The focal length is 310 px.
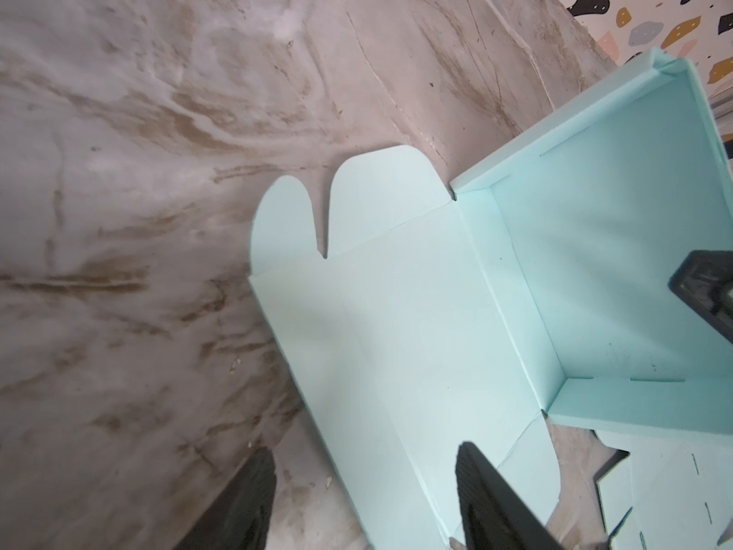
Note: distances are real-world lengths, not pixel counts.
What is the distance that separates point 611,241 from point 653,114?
0.193 ft

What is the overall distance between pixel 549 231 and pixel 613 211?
1.34 inches

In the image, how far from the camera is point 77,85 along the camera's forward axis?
0.359ft

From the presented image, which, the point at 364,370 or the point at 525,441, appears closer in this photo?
the point at 364,370

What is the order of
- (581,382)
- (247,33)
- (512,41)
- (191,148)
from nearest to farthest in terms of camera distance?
1. (191,148)
2. (247,33)
3. (581,382)
4. (512,41)

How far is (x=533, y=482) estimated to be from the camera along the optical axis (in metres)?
0.18

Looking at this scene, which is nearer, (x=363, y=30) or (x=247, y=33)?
(x=247, y=33)

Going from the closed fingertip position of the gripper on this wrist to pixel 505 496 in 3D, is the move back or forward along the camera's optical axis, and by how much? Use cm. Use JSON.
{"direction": "back", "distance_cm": 2.2}

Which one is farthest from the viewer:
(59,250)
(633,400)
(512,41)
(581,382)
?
(512,41)

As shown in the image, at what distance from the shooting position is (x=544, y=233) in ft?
0.66

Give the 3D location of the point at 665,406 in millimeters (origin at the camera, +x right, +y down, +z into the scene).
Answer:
(159, 65, 163)

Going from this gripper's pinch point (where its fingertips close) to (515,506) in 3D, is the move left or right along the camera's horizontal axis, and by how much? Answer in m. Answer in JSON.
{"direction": "right", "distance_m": 0.034}

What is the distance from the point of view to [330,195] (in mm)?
153

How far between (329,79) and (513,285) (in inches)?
6.48

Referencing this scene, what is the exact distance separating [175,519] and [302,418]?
49 mm

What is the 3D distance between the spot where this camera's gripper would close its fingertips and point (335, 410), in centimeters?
4.0

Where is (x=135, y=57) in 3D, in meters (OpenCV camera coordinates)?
(-0.088, -0.077, 0.121)

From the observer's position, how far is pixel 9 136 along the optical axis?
0.10 meters

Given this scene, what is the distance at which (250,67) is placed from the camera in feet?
0.48

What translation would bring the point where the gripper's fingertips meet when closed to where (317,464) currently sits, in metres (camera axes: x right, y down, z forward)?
(-0.019, 0.017, 0.031)

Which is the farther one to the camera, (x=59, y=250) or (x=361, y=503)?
(x=361, y=503)

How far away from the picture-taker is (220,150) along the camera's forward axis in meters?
0.13

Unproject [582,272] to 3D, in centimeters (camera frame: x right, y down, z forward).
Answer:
(13.2, -0.1, 19.1)

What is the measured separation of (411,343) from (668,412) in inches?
5.45

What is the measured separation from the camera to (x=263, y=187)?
0.447 feet

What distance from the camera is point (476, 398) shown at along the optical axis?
172 millimetres

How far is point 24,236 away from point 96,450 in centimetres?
6.5
